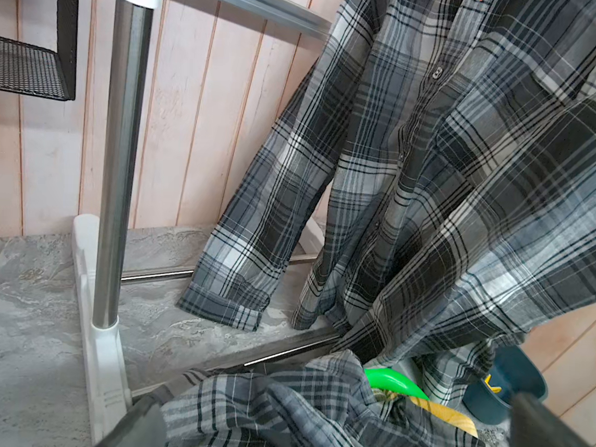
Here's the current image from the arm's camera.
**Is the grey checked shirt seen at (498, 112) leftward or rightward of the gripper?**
right

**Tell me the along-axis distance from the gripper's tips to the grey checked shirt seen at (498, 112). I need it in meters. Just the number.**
0.286

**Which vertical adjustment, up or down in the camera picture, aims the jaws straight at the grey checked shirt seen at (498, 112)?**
up

